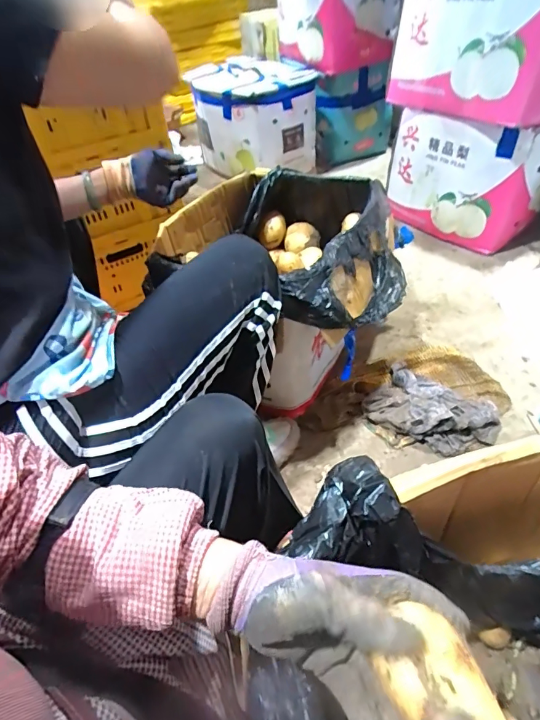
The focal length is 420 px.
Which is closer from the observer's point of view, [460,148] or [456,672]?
[456,672]

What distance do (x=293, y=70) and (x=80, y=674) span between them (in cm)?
165.3

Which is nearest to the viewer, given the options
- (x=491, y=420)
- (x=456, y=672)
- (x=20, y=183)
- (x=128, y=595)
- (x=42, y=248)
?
(x=456, y=672)

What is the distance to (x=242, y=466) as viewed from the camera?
417 mm

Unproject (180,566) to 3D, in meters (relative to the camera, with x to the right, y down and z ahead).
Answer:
(-0.062, 0.142, 0.291)

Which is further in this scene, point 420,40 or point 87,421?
point 420,40

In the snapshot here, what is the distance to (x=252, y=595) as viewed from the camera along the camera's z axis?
0.276m

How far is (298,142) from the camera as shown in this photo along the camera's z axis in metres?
1.532

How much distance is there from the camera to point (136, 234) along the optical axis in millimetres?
1147

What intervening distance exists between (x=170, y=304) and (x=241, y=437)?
0.248 m

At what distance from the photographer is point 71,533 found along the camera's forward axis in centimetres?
29.4

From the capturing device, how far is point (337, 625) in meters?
0.251

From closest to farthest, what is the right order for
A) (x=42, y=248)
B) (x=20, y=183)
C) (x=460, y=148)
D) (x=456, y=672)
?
1. (x=456, y=672)
2. (x=42, y=248)
3. (x=20, y=183)
4. (x=460, y=148)

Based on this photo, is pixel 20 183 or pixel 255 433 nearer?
pixel 255 433

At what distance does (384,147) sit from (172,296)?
5.016 feet

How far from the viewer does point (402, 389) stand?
0.964 m

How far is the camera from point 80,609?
292 millimetres

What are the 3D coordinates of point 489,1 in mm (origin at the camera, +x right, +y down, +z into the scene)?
(493, -805, 961)

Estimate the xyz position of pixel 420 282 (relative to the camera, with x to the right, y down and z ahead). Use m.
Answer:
(0.446, -0.229, 1.262)

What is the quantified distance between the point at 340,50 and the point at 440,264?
80.1 cm

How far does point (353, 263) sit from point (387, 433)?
377 millimetres

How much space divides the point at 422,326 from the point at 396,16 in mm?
1034

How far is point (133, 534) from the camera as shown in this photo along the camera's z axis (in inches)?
11.66
